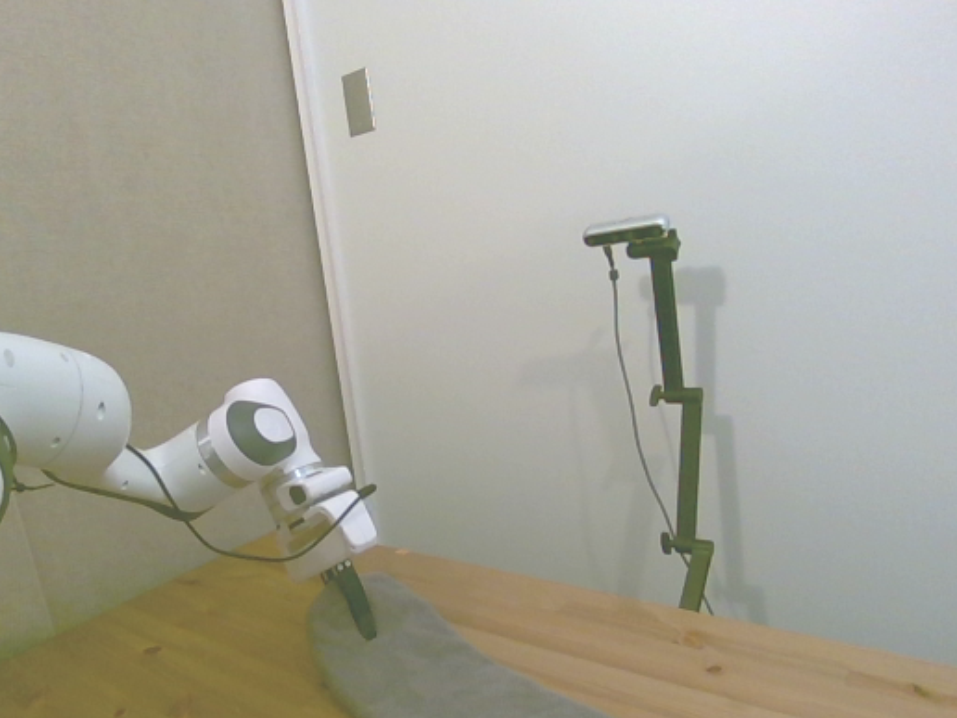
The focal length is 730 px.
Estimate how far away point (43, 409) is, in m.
0.581
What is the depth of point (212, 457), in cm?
81.4
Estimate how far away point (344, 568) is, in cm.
89.2
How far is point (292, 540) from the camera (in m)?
0.958
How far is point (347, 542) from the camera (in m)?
0.839
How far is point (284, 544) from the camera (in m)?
0.973
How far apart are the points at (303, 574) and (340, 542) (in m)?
0.131
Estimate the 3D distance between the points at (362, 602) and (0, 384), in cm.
49.4
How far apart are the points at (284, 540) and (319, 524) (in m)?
0.107
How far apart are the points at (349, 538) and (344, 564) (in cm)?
7.5
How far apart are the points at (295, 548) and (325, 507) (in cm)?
14.1
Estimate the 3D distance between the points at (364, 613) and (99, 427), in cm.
41.3
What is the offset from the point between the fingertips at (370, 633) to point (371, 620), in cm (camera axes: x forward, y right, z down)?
-0.4, 0.2, -1.7
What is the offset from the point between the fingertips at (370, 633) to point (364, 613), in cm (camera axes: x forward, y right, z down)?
-0.8, -0.7, -2.7
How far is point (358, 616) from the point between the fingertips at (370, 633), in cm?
3.0
